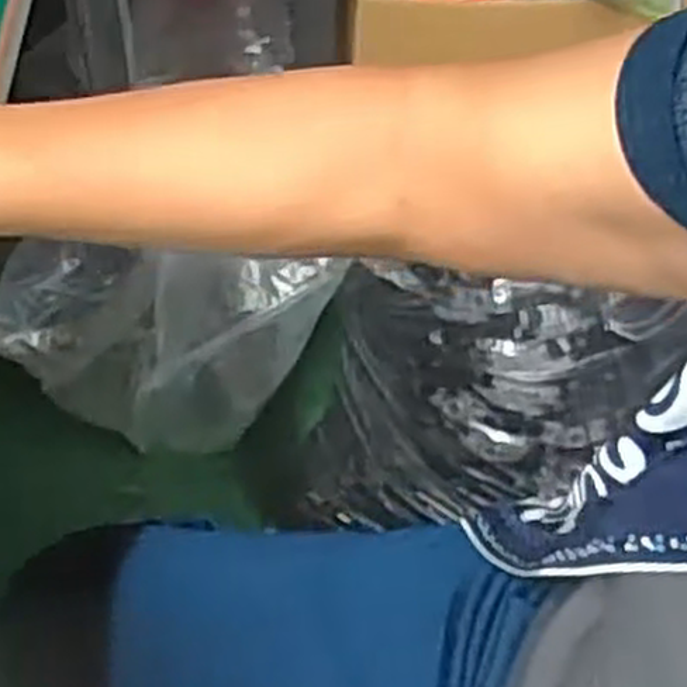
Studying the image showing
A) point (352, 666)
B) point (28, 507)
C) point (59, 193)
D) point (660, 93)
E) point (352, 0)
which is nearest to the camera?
point (660, 93)

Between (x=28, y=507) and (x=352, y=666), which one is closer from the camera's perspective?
(x=352, y=666)

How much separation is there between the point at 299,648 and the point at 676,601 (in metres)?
0.26

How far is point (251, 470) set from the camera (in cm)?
120.3

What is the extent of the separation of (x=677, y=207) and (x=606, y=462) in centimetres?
15.1

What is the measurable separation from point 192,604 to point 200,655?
0.97 inches

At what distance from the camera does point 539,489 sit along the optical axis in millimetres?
1027

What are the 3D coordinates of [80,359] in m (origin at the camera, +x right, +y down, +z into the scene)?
(-0.281, 0.015, 1.159)

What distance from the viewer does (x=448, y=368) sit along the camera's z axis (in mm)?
1016

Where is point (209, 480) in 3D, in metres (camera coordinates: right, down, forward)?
(-0.146, 0.146, 1.195)

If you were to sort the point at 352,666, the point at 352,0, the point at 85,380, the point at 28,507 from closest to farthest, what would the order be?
the point at 352,666, the point at 352,0, the point at 28,507, the point at 85,380

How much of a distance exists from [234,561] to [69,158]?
0.867 ft

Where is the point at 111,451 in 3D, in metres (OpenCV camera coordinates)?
(-0.249, 0.113, 1.175)

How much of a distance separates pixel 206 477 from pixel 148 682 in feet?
2.12

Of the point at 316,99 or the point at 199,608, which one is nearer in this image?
the point at 316,99

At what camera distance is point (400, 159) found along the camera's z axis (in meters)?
0.39

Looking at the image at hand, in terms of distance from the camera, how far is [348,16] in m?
0.98

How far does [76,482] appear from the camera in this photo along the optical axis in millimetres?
1138

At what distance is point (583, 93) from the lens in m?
0.34

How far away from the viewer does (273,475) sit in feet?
3.95

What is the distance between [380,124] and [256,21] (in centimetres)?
77.6

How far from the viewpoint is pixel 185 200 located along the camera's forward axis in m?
0.39
